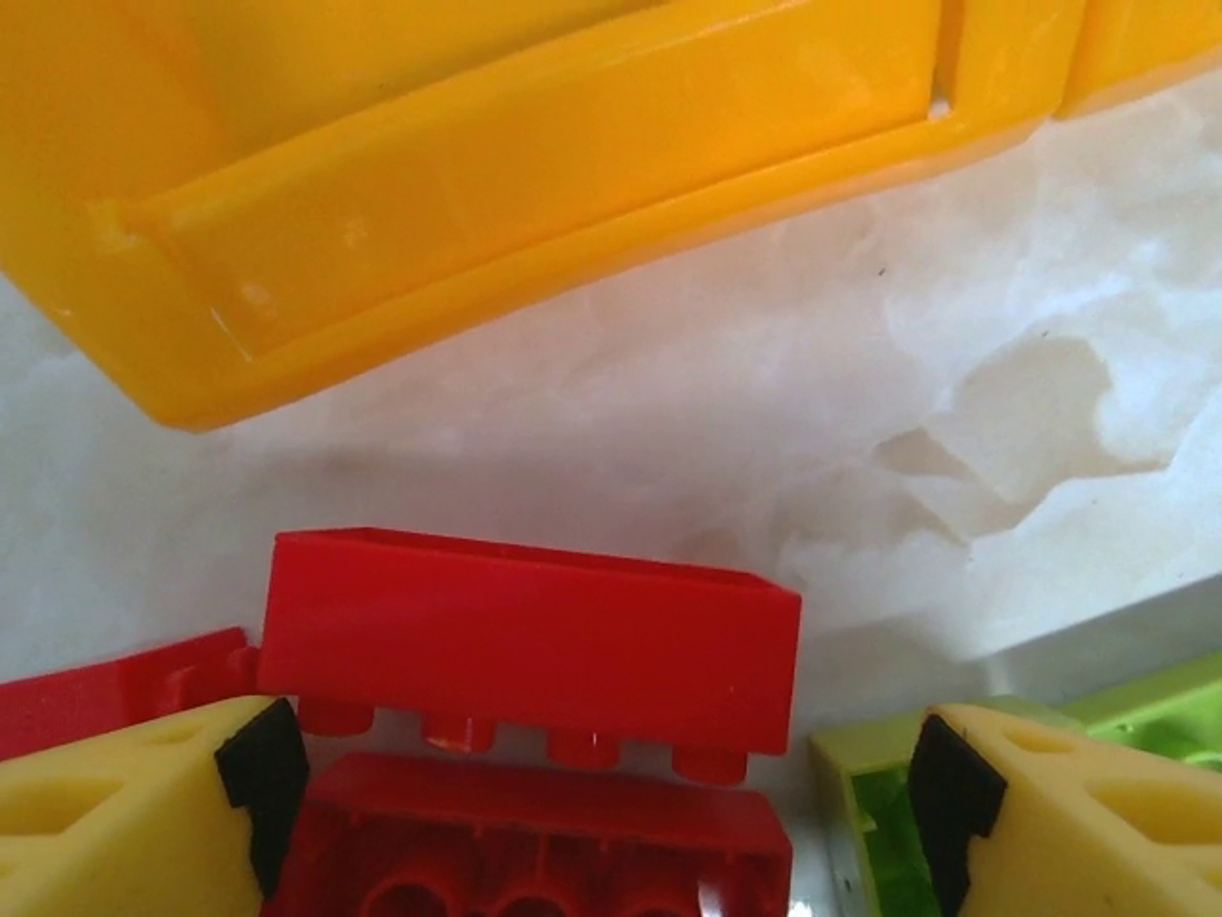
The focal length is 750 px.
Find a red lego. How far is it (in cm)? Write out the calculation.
Pixel: (596, 650)
Edges: (266, 623), (792, 685)
Size in pixels = √((792 − 266)² + (685 − 623)²) = 530 px
True size ≈ 6.5 cm
Depth = focal length × true size ÷ size in pixels = 750 × 6.5 ÷ 530 = 9.2 cm
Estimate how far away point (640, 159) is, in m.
0.082
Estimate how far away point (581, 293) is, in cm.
12.3
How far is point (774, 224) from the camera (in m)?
0.123
